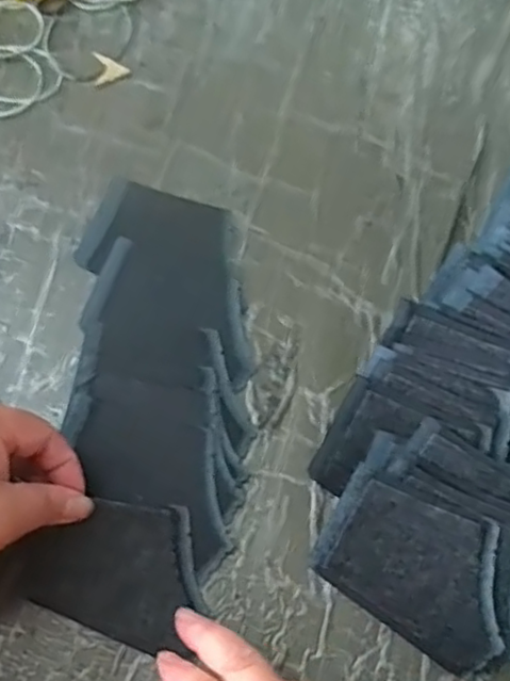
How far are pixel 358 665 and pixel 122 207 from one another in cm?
30.0

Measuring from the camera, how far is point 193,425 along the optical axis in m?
0.390

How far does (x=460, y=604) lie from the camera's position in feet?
1.146

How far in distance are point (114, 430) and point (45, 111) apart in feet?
0.731

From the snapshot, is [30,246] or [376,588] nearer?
[376,588]

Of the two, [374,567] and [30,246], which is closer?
[374,567]

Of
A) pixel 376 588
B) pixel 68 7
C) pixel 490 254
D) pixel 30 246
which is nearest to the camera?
pixel 376 588

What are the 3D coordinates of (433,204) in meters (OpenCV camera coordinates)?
(0.110, -0.082, 0.450)

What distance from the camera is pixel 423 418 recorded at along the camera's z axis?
1.212 feet

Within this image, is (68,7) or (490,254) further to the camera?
(68,7)

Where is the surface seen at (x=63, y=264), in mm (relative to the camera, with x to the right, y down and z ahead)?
(-115, -43, 431)

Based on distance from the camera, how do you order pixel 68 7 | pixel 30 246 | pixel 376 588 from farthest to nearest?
pixel 68 7 > pixel 30 246 > pixel 376 588

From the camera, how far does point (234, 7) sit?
1.661 feet

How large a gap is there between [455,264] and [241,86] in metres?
0.192

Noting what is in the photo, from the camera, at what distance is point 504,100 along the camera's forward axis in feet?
1.551

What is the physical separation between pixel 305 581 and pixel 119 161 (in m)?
0.281

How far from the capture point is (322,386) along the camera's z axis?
0.408m

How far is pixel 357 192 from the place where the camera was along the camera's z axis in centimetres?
45.4

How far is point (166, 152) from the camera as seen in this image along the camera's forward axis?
0.467 m

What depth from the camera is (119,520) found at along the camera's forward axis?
1.199 feet

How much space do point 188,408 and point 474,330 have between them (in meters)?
0.160

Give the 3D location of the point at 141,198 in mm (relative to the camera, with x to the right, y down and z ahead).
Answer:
(-71, -86, 453)

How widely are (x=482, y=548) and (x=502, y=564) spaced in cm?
1.2
